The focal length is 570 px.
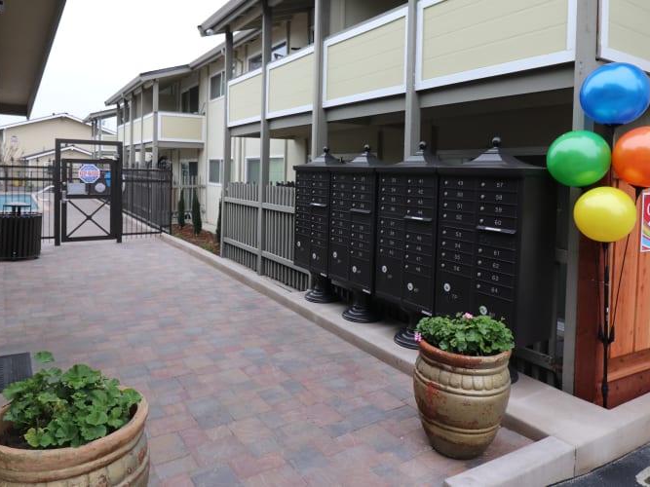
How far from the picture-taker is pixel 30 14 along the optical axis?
7064 mm

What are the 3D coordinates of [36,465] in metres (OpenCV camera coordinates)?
(-1.11, 0.86, 2.27)

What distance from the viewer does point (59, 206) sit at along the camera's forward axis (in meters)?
13.9

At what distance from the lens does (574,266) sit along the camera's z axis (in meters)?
4.48

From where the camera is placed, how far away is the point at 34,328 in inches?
267

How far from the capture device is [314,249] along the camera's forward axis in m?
7.56

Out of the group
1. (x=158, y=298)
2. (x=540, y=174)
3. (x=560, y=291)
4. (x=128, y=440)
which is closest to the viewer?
(x=128, y=440)

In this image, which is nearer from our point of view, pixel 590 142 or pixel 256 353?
pixel 590 142

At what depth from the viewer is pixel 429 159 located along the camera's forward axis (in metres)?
5.80

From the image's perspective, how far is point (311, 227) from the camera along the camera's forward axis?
7.62 m

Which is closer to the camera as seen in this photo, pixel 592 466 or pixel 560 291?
pixel 592 466

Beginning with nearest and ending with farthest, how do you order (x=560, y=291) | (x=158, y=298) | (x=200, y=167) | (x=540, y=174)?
(x=540, y=174) < (x=560, y=291) < (x=158, y=298) < (x=200, y=167)

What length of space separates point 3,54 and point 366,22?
5.90 meters

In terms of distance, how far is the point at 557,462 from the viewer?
356 centimetres

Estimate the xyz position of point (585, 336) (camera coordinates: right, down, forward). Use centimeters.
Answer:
(207, 74, 443)

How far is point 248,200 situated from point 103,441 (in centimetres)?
823

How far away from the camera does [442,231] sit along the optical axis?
17.2 feet

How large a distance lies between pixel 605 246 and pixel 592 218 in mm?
447

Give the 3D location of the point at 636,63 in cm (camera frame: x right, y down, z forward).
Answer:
(263, -151, 465)

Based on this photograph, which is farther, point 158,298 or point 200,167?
point 200,167

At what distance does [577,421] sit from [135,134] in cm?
2311

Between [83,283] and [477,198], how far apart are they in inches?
272

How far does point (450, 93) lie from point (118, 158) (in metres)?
10.8
